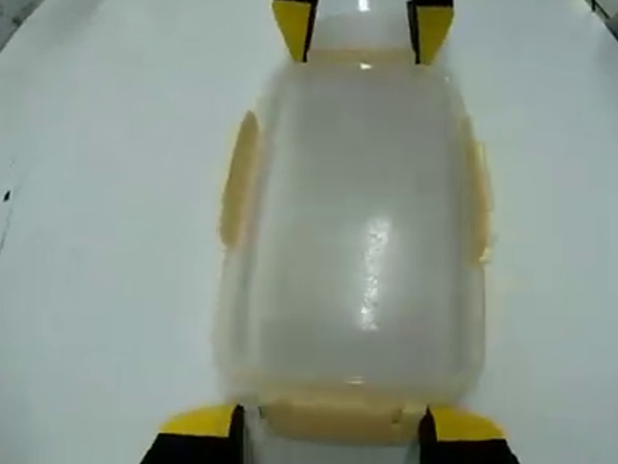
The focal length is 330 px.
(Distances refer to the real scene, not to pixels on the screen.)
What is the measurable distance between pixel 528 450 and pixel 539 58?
24.9 centimetres

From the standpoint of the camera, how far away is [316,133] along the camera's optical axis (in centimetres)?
16.6

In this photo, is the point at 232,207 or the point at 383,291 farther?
the point at 232,207

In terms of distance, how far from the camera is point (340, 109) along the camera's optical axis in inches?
6.65

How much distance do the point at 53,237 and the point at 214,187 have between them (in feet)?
0.432

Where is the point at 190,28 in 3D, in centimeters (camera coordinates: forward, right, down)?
(23.2, -10.4, -17.6)

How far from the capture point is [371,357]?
0.405ft

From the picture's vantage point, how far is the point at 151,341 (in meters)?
0.142

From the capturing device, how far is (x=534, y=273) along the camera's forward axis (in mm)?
126

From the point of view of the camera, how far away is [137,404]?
13.2cm

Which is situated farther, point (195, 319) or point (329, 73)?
point (329, 73)

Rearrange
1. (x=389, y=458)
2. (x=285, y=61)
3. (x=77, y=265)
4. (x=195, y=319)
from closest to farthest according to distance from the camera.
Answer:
(x=389, y=458)
(x=195, y=319)
(x=77, y=265)
(x=285, y=61)

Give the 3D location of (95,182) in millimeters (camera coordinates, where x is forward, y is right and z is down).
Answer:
(185, -143, -35)

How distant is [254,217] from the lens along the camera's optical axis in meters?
0.155

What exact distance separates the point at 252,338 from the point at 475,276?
10.0 cm

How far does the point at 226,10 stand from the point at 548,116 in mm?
263

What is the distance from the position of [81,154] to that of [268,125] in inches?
5.94

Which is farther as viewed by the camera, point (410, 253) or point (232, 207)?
point (232, 207)

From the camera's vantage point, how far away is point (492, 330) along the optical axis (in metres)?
0.121

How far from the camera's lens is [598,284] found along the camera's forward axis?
4.60 inches

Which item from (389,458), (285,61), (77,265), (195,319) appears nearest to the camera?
(389,458)

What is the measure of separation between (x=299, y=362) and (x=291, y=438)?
0.033 m

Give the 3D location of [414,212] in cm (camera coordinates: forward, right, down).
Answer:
(14.3, 4.8, -0.9)
